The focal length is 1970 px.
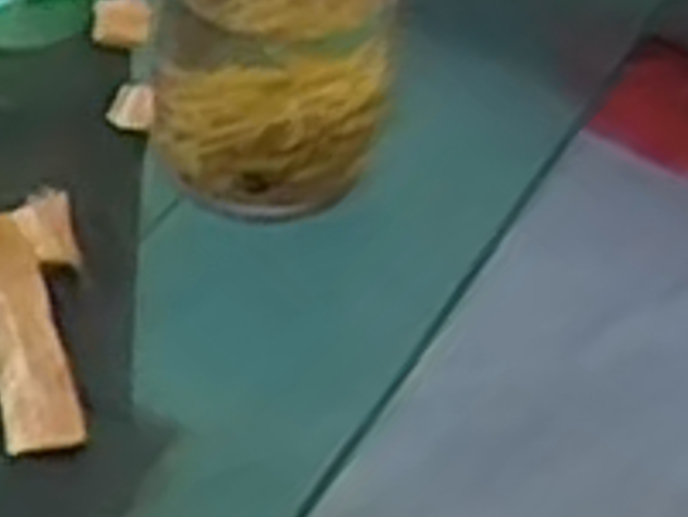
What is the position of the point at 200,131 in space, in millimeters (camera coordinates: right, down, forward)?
(-42, -37, 583)

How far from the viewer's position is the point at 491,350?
3.955 feet

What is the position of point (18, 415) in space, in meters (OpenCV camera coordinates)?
(-0.090, 0.044, 0.542)

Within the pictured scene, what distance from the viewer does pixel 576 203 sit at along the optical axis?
1213 mm

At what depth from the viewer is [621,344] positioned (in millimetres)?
1245

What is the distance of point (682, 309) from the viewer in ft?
4.113

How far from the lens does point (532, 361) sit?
48.06 inches

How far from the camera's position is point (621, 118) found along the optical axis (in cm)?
131.2

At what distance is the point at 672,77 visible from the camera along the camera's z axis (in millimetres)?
1267

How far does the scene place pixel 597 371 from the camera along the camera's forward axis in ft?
4.085

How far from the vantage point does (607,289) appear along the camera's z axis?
123.5 cm
